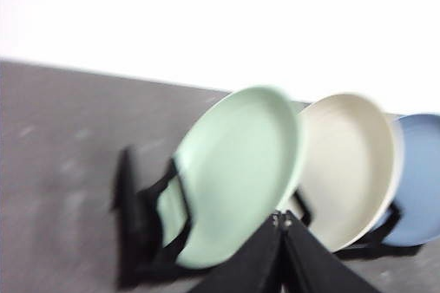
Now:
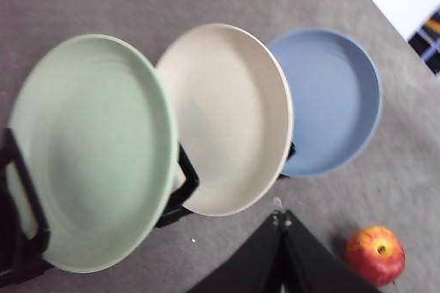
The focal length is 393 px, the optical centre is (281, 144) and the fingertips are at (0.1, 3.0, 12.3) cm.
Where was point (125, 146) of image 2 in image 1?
[256, 174]
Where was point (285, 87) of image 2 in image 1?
[392, 138]
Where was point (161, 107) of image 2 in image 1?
[293, 133]
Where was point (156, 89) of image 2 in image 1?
[291, 118]
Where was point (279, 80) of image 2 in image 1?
[387, 132]
